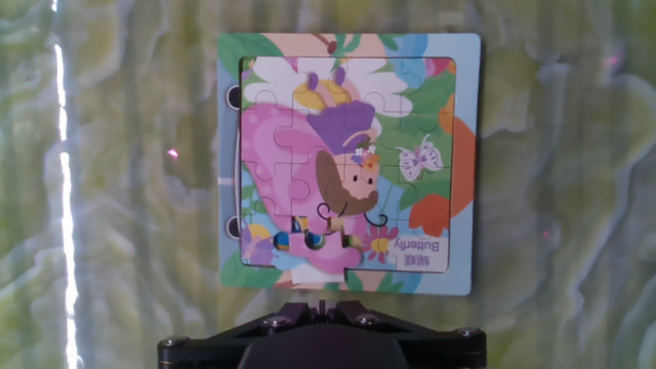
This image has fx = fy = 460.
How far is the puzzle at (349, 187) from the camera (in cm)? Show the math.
Physical span ~ 14.7 cm
Edges: (349, 35), (349, 289)
Apparent span = 289 - 35 = 254 px
Depth = focal length * physical span / apparent span = 460 * 14.7 / 254 = 26.6 cm
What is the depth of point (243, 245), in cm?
27.6
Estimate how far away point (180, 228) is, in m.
0.28
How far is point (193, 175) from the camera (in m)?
0.28
